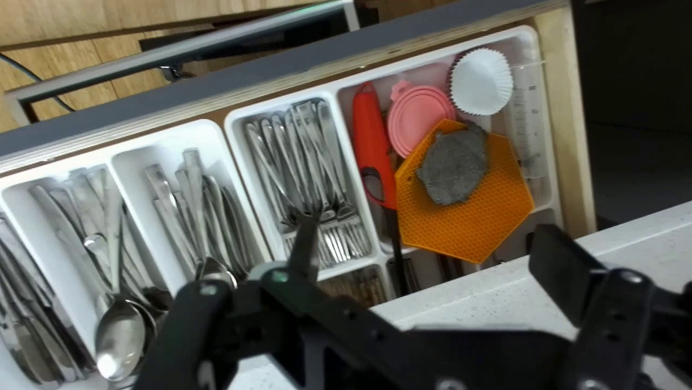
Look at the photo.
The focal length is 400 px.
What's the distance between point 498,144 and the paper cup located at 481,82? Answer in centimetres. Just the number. 8.6
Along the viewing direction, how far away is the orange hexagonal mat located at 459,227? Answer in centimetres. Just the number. 49.4
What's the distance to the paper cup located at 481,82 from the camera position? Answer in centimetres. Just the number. 45.4
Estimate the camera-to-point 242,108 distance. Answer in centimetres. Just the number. 42.5
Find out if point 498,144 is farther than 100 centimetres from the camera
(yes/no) no
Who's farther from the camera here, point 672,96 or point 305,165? point 672,96
